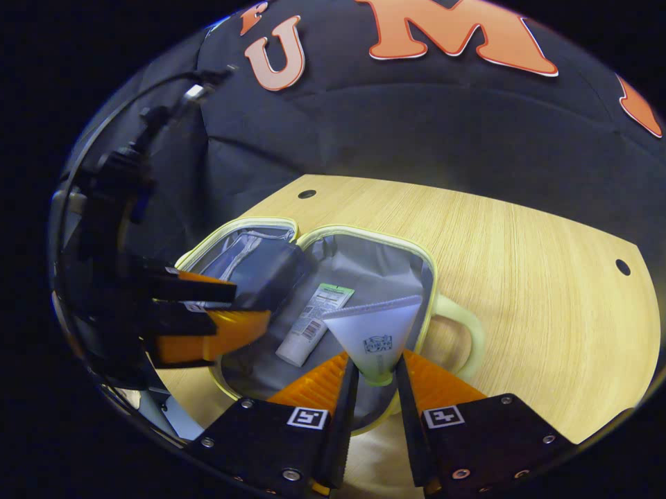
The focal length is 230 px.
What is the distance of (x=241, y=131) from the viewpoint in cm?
64.8

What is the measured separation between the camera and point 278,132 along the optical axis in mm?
594

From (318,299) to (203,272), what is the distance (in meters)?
0.250

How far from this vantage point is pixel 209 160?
736 millimetres

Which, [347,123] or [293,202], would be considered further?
[293,202]

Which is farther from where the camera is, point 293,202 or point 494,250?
point 293,202

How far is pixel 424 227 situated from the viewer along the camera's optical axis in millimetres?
403

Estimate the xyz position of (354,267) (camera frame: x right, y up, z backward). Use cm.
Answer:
(3.3, -3.2, -35.0)

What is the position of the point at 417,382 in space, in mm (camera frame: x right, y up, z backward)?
(39, -76, -87)

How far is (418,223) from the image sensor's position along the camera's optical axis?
416 millimetres

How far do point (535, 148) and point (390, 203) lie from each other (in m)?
0.361

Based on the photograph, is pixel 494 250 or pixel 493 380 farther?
pixel 494 250

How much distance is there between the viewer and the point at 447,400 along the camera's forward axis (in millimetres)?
66

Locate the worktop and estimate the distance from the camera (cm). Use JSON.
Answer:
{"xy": [551, 277], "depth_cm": 23.6}

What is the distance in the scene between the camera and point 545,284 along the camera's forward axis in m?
0.232

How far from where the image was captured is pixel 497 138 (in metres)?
0.295

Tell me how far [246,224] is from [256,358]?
29.0cm

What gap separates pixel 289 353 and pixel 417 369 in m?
0.163
